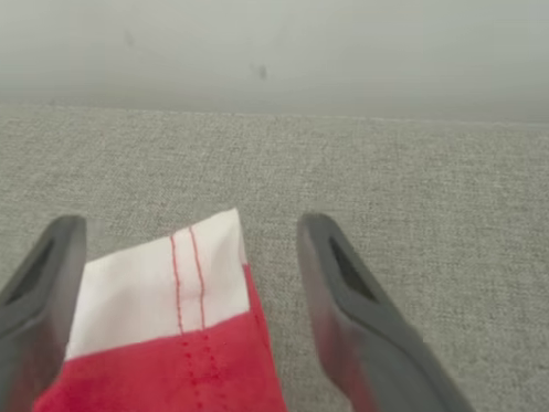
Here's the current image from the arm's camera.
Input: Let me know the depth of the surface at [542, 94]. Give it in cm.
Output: 31.1 cm
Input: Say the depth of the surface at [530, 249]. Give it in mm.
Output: 163 mm
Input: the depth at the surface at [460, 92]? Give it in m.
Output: 0.313 m
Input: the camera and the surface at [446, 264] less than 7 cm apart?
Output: no
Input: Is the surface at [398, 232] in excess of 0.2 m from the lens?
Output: no
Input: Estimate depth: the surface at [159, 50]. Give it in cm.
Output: 30.0 cm
